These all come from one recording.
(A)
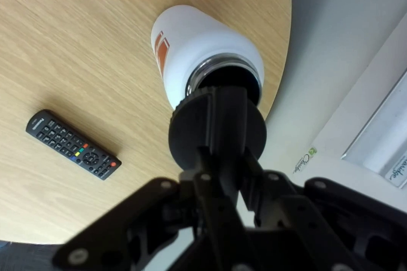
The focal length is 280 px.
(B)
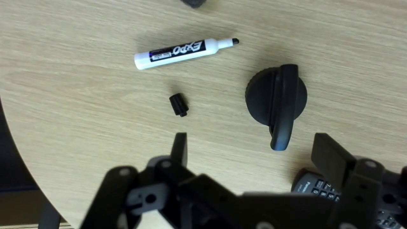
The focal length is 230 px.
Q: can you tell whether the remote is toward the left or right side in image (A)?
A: left
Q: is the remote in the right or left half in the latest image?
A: right
